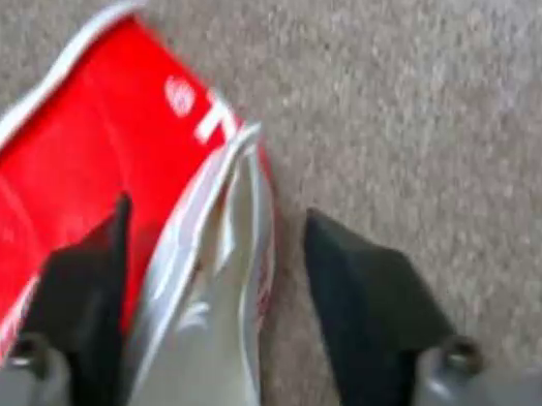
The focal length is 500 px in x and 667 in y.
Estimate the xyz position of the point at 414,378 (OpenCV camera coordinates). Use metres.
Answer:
(0.024, 0.022, 0.088)

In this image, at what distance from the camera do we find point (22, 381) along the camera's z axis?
2.69 inches

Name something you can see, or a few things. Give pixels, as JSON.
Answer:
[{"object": "carton", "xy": [26, 198]}]

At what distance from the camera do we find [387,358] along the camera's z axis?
9.0 centimetres

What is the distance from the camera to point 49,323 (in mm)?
82

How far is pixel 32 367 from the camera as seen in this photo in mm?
72

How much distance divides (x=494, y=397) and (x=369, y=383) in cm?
2.5

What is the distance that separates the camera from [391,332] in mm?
92

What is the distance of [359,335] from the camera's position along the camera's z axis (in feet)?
0.330

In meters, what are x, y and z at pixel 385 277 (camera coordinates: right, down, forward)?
(0.022, 0.011, 0.103)

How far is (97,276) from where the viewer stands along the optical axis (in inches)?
3.70

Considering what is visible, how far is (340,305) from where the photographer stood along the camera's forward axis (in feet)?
0.360
